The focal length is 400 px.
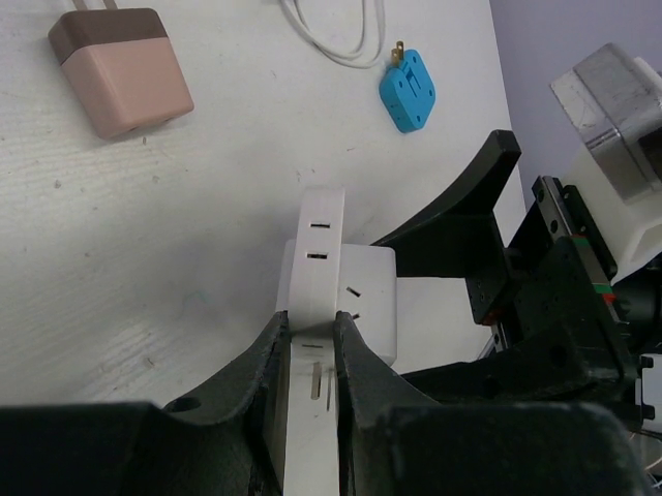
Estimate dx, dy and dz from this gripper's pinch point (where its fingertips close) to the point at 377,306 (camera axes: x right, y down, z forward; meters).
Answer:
(0.027, 0.002, 0.045)

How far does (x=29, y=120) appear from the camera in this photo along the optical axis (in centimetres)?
15.8

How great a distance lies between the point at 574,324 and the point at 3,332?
207 millimetres

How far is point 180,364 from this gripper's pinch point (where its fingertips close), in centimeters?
9.4

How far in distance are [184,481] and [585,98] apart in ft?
0.499

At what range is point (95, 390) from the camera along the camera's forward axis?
17.2 cm

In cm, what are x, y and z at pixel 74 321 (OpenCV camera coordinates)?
(-11.0, 3.0, 16.7)

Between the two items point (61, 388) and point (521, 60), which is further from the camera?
point (521, 60)

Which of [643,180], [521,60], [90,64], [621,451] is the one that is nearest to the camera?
[621,451]

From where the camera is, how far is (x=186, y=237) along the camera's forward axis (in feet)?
0.677

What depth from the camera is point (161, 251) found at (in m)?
0.197

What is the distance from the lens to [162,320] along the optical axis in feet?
0.640

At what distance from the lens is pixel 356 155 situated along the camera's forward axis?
316mm

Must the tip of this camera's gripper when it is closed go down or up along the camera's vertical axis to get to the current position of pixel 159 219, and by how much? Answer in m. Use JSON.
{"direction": "up", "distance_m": 0.040}

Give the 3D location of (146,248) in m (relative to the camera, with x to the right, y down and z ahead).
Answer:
(-0.091, -0.001, 0.191)

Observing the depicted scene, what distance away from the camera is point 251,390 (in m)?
0.079

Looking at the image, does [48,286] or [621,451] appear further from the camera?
[48,286]

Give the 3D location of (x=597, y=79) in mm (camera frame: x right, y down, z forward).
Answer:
(86, -57, 131)

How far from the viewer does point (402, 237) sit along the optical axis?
0.231 meters

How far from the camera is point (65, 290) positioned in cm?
16.5

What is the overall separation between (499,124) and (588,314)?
49.3 centimetres

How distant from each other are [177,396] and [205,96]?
0.157 meters

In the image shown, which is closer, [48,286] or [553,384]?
[553,384]

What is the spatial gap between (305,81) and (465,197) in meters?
0.143

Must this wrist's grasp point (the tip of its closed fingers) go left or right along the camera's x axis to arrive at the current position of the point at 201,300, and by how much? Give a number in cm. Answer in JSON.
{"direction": "left", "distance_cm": 6.3}

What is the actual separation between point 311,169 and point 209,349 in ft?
0.444

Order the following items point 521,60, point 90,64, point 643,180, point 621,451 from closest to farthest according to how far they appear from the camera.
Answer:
point 621,451, point 643,180, point 90,64, point 521,60
